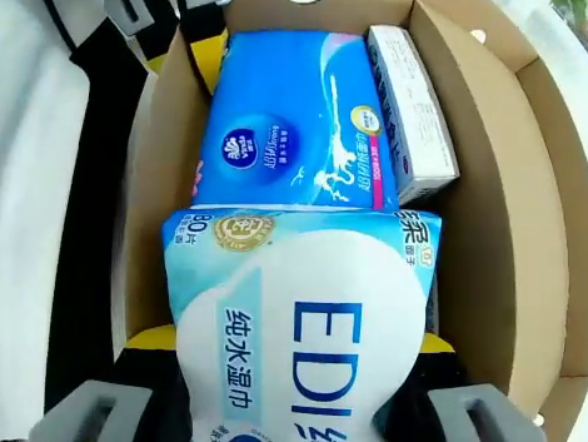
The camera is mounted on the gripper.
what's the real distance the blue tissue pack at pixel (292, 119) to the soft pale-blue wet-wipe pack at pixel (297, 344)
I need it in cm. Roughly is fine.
Approximately 10 centimeters

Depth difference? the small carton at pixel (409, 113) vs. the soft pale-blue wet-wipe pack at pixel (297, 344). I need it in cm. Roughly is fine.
Approximately 6 centimeters

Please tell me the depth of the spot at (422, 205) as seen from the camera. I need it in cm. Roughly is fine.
Approximately 15 centimeters

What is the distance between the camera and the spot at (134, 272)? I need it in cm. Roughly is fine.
Approximately 9 centimeters

